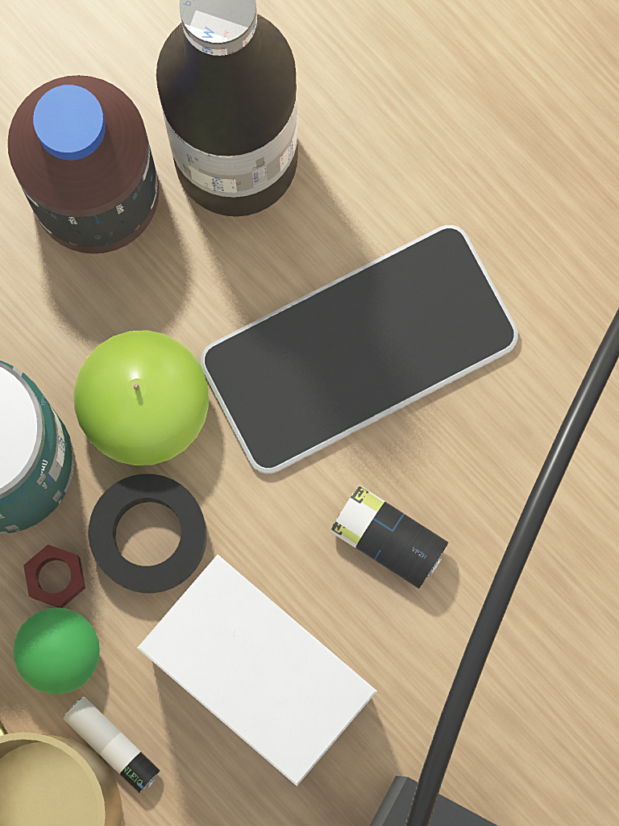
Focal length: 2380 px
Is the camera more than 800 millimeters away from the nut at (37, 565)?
yes
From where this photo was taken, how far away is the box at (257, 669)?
I'd say 1027 millimeters.
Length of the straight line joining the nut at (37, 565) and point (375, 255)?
Looks like 220 millimeters.
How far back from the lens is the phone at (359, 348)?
It's about 1133 millimeters away.
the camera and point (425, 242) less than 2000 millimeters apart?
yes
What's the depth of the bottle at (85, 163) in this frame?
Close to 1041 millimeters.
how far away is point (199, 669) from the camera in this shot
Around 1027 millimeters.
